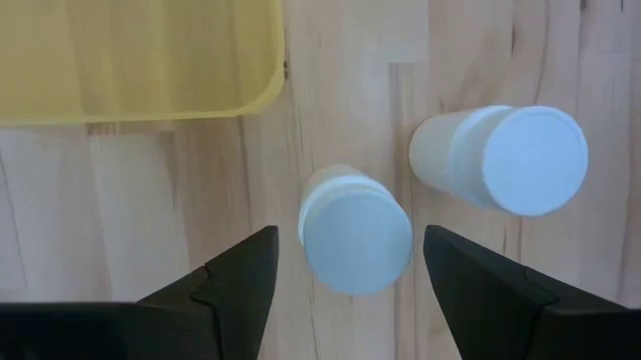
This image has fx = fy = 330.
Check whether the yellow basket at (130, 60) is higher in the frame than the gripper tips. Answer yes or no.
yes
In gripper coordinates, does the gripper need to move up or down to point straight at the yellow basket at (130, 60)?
up
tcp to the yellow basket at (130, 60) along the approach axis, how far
7.4 cm
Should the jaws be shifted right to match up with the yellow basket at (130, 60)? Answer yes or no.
no
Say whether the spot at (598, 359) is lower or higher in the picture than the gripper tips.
lower
